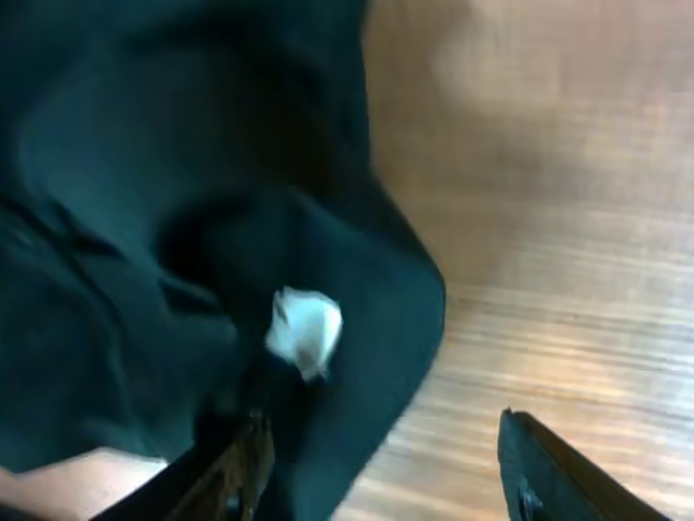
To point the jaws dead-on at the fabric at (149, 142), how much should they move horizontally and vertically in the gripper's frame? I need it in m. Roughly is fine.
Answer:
Left by 0.07 m; up by 0.04 m.
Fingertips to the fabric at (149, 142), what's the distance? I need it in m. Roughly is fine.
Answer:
0.11 m.
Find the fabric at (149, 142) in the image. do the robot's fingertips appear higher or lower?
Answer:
Lower.
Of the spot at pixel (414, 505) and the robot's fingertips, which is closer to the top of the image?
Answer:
The robot's fingertips.
